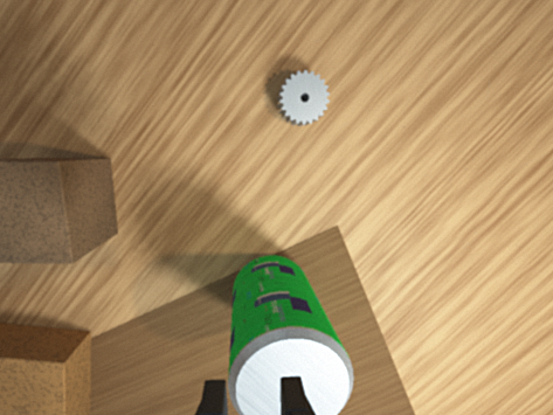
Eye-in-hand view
What's the distance from my viewpoint to the box near (45,207)?
In camera coordinates, the box near (45,207) has a depth of 6.8 inches.
How much further from the camera does the gear near (310,94) appear to be than the can near (282,345)?
Behind the can near (282,345), at a greater camera distance, sits the gear near (310,94), by 3.3 inches.
What distance is the point at (517,182) from the camera at?
The point at (517,182) lies at roughly 11.2 inches from the camera.
how far away is the point at (485,68) from the camera in this shot
Along the camera's viewing axis, the point at (485,68) is 10.4 inches out.
Check: the point at (364,305) nearer than 20 inches to camera? (Y/N)
Y
Would the point at (547,355) be farther from the viewpoint than the point at (398,147)? (Y/N)
Y
